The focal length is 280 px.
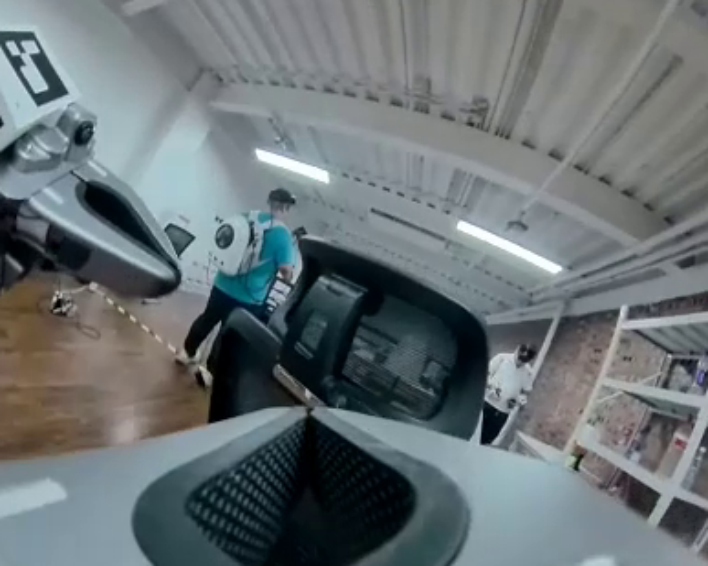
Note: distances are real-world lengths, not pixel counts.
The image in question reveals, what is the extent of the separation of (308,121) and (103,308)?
282.1 centimetres

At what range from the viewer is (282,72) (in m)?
2.471

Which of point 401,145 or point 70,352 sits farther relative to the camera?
point 401,145

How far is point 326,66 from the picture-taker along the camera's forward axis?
2.211 m

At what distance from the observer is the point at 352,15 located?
1.566 metres

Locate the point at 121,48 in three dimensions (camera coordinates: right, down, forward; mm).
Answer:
(-2408, -2533, 1742)

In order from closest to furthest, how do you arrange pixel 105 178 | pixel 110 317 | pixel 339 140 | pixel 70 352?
pixel 105 178 → pixel 70 352 → pixel 110 317 → pixel 339 140

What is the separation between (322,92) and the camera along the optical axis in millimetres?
2556

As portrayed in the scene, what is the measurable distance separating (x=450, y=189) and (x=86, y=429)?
4.026 meters

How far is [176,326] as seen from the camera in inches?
105.52

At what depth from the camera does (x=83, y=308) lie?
1.734 metres

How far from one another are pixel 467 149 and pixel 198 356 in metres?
2.924

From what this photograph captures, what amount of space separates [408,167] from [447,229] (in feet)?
3.959

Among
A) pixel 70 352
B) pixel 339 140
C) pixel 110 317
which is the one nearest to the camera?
pixel 70 352

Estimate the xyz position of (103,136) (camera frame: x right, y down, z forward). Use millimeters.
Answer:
(-2795, -1664, 2121)

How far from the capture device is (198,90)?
274.8 cm

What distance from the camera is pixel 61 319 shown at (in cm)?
138.9

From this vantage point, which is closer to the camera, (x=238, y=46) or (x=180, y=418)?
(x=180, y=418)

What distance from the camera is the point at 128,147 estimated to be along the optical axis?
97.58 inches

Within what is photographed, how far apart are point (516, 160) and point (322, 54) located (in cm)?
196.2

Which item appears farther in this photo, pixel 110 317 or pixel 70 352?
pixel 110 317

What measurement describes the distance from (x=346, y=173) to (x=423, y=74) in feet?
8.106

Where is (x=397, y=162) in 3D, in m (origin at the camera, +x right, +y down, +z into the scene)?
(0.587, -1.533, 3.362)
